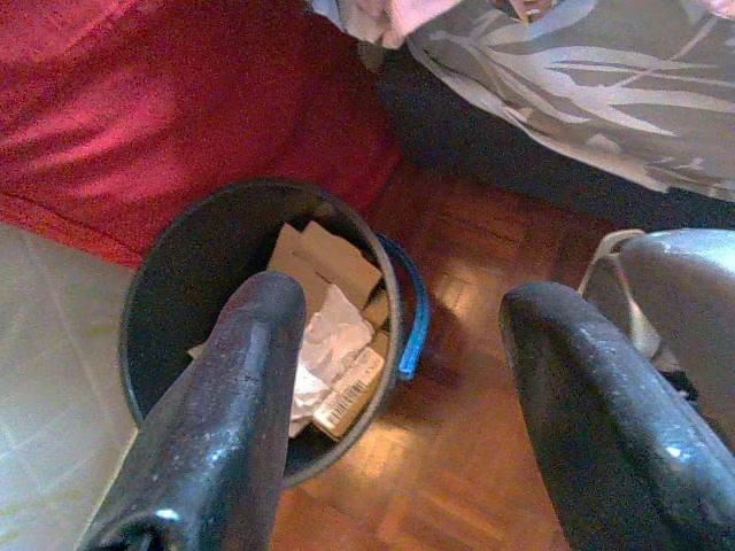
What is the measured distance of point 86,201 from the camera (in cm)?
41.8

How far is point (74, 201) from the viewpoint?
41.1 cm

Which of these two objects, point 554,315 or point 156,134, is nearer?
point 554,315

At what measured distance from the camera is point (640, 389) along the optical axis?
2.40 inches

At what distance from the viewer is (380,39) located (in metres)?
0.37

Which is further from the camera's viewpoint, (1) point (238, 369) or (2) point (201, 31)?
(2) point (201, 31)

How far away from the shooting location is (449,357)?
2.143 feet

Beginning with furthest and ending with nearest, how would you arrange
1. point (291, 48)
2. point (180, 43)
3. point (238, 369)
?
point (291, 48)
point (180, 43)
point (238, 369)

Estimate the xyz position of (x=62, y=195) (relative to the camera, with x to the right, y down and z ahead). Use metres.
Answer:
(-0.262, -0.071, 0.400)

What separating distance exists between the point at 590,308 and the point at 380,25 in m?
0.35

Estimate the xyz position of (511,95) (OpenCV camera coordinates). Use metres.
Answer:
(0.133, -0.165, 0.417)

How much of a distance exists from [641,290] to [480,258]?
0.40m

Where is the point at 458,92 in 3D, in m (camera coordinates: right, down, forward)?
(0.092, -0.183, 0.453)

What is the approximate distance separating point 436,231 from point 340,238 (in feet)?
0.81

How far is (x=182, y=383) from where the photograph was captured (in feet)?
0.21

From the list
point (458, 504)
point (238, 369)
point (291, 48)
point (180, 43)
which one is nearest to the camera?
point (238, 369)

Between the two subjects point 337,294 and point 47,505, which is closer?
point 337,294

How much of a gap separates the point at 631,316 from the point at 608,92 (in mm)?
183

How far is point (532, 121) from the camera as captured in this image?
0.43m

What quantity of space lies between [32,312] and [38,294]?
1.00 inches

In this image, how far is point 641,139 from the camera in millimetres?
381

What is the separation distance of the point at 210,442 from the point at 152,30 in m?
0.42

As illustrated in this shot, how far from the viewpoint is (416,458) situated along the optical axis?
2.090 ft
